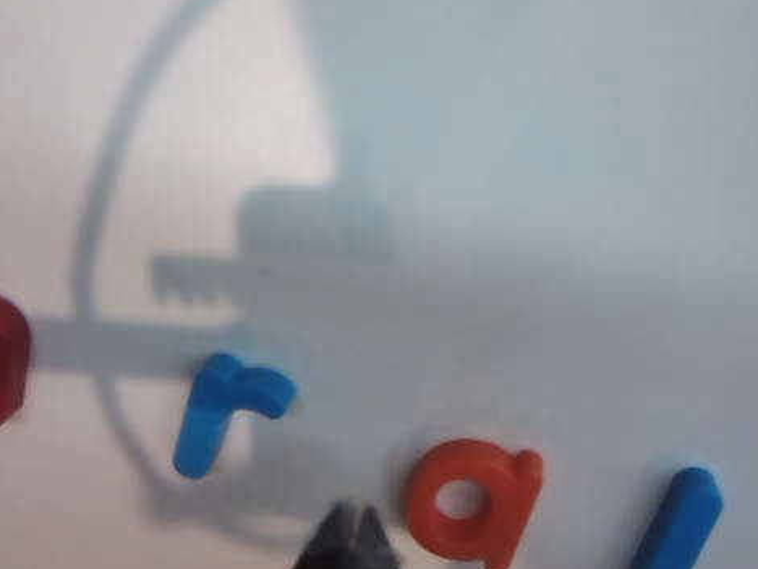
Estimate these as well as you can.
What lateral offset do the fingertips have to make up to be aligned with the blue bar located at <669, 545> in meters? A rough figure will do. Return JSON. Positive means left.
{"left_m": -0.05}
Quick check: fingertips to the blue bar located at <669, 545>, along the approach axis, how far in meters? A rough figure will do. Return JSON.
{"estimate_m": 0.02}
